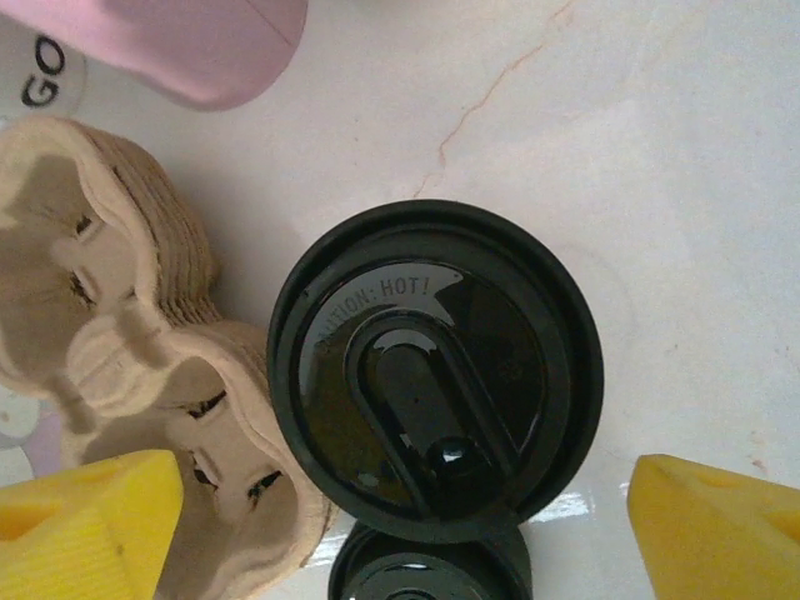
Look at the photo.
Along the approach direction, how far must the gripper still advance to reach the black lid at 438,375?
23 millimeters.
